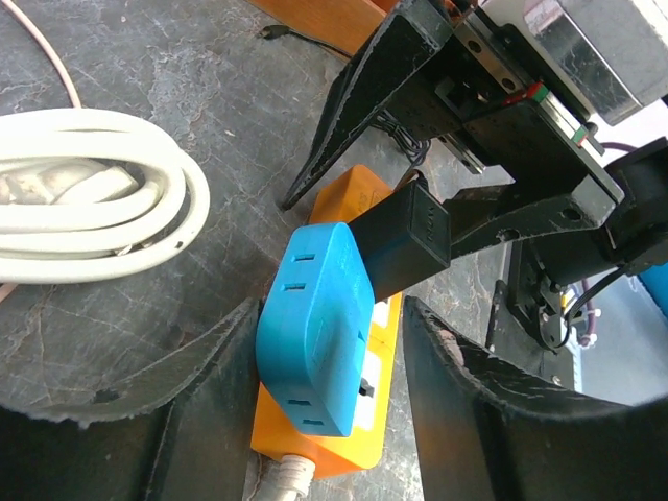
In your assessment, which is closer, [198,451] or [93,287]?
[198,451]

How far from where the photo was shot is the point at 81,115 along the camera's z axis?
0.14m

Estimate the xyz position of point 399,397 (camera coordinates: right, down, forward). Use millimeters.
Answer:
(36, 80, 245)

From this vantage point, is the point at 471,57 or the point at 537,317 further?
the point at 537,317

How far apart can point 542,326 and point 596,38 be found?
0.32 metres

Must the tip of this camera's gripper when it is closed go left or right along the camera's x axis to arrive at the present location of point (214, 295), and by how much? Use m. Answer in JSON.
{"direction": "left", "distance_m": 0.051}

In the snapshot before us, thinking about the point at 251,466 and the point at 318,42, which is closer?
the point at 251,466

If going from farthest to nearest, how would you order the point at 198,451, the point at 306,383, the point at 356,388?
the point at 356,388, the point at 306,383, the point at 198,451

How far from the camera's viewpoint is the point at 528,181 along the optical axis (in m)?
0.21

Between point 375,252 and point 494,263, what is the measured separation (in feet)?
0.84

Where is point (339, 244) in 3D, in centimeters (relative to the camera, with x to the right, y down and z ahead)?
(0.2, -0.2, 15.2)

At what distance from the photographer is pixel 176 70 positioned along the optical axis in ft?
0.78

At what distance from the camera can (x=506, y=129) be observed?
0.622 feet

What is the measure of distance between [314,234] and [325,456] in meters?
0.08

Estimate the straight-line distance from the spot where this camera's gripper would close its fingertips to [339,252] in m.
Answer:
0.02

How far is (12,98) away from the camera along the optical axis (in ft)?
0.56

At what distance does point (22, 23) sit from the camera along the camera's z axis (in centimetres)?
18.8

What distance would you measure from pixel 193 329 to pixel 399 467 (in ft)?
0.41

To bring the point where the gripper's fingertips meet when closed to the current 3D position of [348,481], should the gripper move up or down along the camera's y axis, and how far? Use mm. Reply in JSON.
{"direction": "down", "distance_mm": 84}

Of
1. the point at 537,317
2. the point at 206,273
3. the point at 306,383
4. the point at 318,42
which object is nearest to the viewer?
the point at 306,383

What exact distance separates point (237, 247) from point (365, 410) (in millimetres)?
94

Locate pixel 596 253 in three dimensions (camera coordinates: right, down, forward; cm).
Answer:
(23.2, 0.2, 39.4)

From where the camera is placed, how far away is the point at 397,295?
0.731 feet

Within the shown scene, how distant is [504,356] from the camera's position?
340 millimetres

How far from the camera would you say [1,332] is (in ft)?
0.46

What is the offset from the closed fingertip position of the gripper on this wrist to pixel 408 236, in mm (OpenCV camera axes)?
(28, -24, 19)

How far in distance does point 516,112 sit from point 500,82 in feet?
0.04
